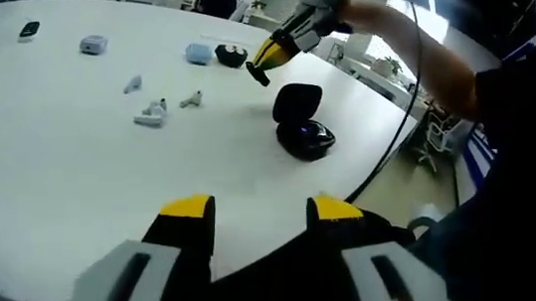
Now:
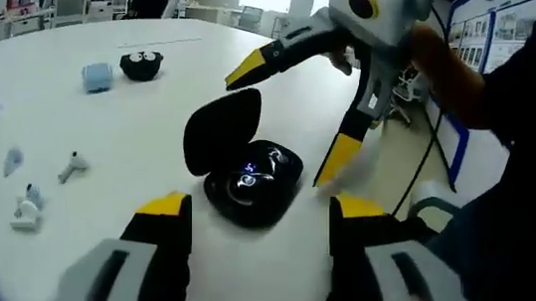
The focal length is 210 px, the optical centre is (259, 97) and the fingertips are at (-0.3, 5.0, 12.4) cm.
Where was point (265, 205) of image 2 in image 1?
[308, 149]
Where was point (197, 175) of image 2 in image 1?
[279, 125]
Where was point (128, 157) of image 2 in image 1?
[230, 108]
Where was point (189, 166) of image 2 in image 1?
[274, 117]
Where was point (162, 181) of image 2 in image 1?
[251, 133]
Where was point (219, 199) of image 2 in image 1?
[283, 139]
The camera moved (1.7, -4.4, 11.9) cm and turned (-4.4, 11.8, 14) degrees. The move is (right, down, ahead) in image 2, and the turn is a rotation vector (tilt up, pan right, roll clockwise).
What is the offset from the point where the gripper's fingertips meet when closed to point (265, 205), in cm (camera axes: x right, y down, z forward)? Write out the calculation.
Same point in image 1: (308, 149)
Lens distortion: too large to triangulate
Depth ≈ 13.0 cm
Right of the camera ≈ 0.4 cm
Down from the camera ≈ 7.3 cm
From the fingertips = (right, down, depth) − fingertips = (0.4, 7.3, 13.0) − (-0.3, 5.0, 12.4) = (0.7, 2.3, 0.6) cm
Between the fingers? no
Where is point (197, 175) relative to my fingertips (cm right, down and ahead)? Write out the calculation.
Same point in image 1: (279, 125)
Lens distortion: too large to triangulate
Depth ≈ 14.3 cm
Right of the camera ≈ -4.6 cm
Down from the camera ≈ 5.7 cm
From the fingertips = (right, down, depth) − fingertips = (-4.6, 5.7, 14.3) − (-0.3, 5.0, 12.4) = (-4.3, 0.7, 1.9) cm
Between the fingers? no
